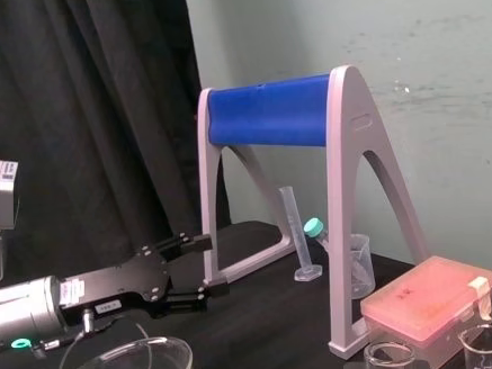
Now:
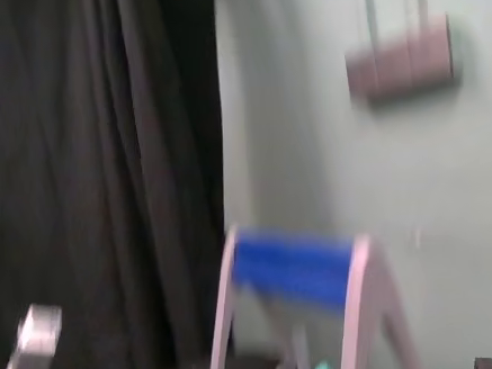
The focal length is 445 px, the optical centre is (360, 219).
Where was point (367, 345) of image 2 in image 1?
[353, 178]
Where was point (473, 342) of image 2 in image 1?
[469, 197]
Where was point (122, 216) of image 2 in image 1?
[92, 102]
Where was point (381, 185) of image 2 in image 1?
[364, 40]
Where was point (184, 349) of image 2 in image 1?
[180, 232]
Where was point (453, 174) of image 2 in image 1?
[441, 15]
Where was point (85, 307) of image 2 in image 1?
[75, 203]
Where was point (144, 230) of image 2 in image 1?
[119, 115]
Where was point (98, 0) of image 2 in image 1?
out of view
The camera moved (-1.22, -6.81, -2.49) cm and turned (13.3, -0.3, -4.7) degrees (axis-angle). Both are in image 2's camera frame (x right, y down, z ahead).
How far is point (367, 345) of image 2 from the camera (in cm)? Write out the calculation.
In image 1: (353, 178)
Lens distortion: small
Corrected for the turn = (353, 178) rotated by (-13.3, 0.3, 4.7) degrees = (354, 281)
Parallax in y = 281 - 345 = -64 px
Pixels from centre = 281 - 219 = 62 px
Depth = (focal length * move down - pixels from centre * move ahead) / parallax = (445 * (-6.81) - 62 * (-2.49)) / (-64) = (-3030.45 - (-154.38)) / (-64) = -2876.07 / (-64) = 44.9 cm
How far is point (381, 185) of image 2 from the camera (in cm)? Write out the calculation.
In image 1: (364, 40)
Lens distortion: small
Corrected for the turn = (364, 40) rotated by (-13.3, 0.3, 4.7) degrees = (376, 152)
Parallax in y = 152 - 185 = -33 px
Pixels from centre = 152 - 219 = -67 px
Depth = (focal length * move down - pixels from centre * move ahead) / parallax = (445 * (-6.81) - (-67) * (-2.49)) / (-33) = (-3030.45 - 166.83) / (-33) = -3197.28 / (-33) = 96.9 cm
